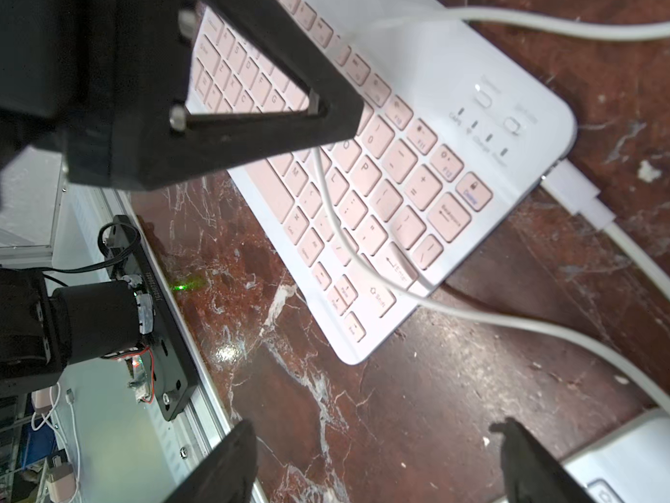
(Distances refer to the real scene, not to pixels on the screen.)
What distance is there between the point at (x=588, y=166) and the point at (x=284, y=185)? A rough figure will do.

16 cm

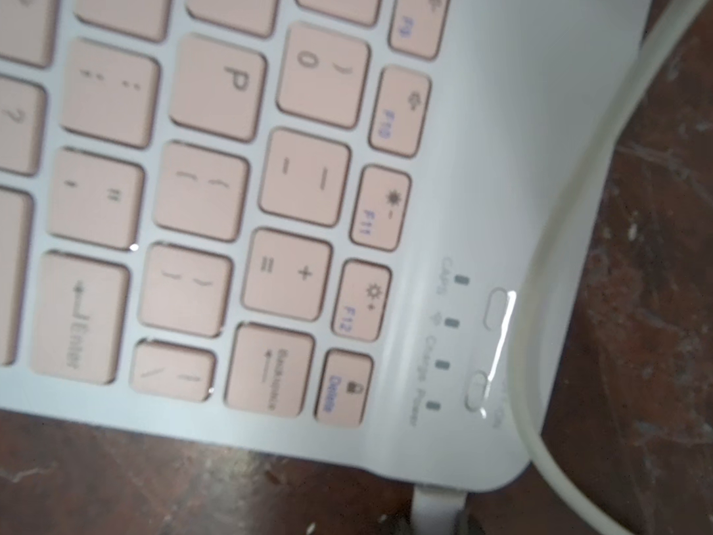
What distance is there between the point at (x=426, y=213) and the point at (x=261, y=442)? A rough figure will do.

5 cm

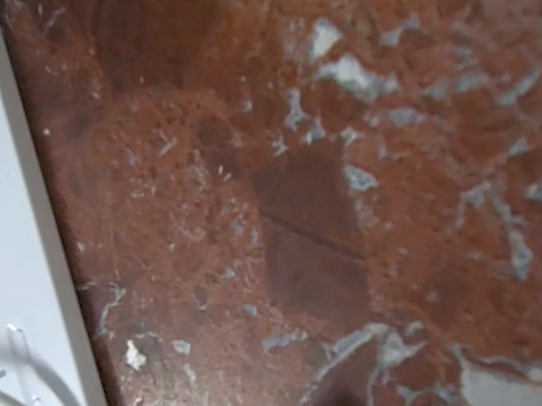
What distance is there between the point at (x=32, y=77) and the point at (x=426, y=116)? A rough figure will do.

9 cm

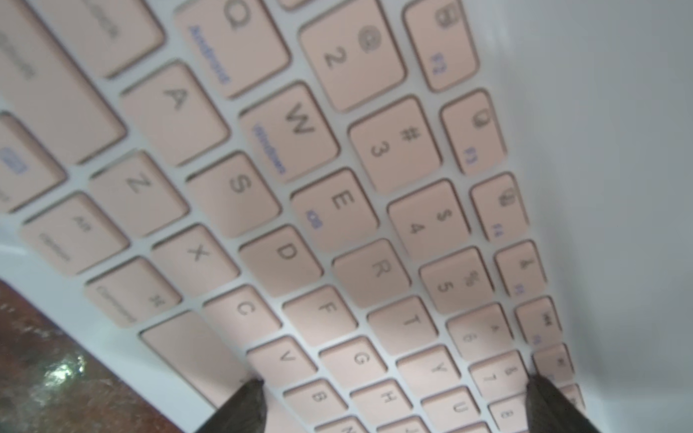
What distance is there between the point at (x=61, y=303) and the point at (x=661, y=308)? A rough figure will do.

14 cm

